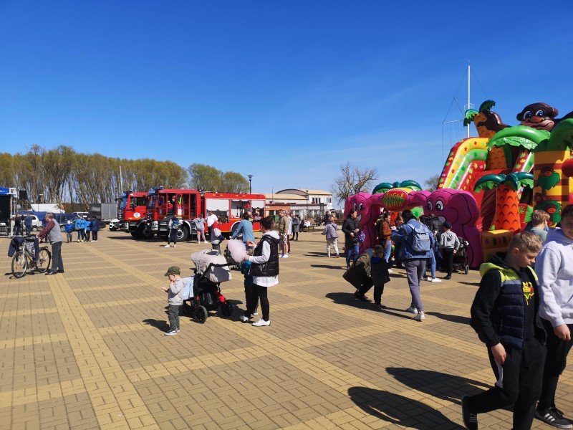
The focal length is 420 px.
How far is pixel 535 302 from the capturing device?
3135mm

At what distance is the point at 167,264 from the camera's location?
13.4 metres

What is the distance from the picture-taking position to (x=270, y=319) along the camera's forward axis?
22.7ft

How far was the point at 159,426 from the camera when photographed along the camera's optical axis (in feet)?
11.6

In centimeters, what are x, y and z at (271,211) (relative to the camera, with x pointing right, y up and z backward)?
(-127, 34, -3653)

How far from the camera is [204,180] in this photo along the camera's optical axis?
222 feet

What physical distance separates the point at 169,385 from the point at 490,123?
19.5 metres

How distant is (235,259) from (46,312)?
3.74 m

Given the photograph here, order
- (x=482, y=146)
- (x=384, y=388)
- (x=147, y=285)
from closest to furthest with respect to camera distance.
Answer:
(x=384, y=388) → (x=147, y=285) → (x=482, y=146)

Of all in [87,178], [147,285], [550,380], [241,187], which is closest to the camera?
[550,380]

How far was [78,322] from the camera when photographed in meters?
6.78

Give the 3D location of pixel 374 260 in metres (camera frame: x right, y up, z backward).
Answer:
(1.55, -0.81, -7.50)

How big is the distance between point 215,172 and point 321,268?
5898cm

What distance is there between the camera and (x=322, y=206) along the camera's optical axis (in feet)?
200

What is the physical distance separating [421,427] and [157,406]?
2.34 metres

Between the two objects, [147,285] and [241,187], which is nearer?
[147,285]

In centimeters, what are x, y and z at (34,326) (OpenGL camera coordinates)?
(-392, -173, -659)

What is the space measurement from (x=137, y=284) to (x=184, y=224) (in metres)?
13.4

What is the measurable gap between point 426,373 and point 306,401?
1.48m

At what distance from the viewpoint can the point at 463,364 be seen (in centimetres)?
488

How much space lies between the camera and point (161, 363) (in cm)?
496

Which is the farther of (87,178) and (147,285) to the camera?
(87,178)
